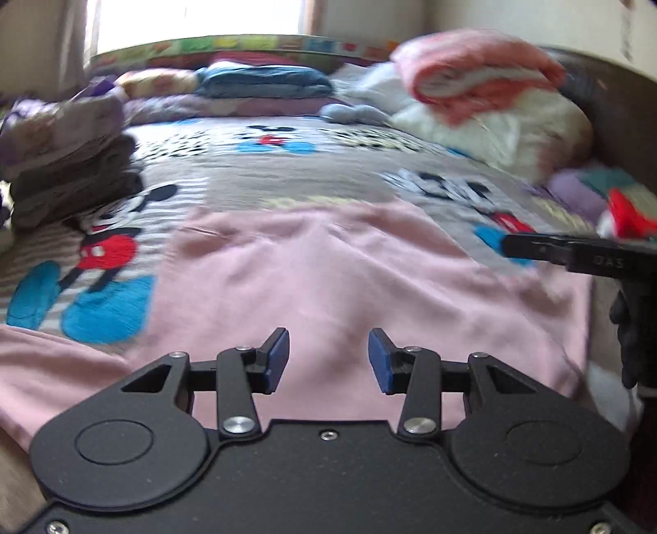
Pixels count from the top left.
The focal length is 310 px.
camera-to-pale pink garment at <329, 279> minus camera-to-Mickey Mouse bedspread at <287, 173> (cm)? -24.8 cm.
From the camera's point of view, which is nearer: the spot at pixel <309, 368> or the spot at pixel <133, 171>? The spot at pixel <309, 368>.
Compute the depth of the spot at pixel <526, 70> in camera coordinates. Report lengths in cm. 72.0 cm.
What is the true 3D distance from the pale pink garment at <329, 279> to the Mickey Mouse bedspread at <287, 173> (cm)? 31.0 cm.
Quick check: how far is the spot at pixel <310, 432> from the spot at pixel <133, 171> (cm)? 51.7 cm.
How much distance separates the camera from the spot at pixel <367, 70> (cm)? 139.0 cm.
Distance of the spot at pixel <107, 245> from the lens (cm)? 29.1 cm.
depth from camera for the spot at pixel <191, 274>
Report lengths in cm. 25.8 cm.
